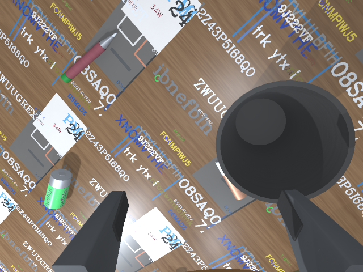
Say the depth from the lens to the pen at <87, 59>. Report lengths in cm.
23.2 cm

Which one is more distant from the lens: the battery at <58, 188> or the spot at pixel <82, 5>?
the battery at <58, 188>

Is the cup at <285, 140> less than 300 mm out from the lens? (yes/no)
yes

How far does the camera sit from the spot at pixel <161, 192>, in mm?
262 mm

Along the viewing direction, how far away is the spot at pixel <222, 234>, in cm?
25.5 cm

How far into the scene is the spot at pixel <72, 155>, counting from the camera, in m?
0.281 m

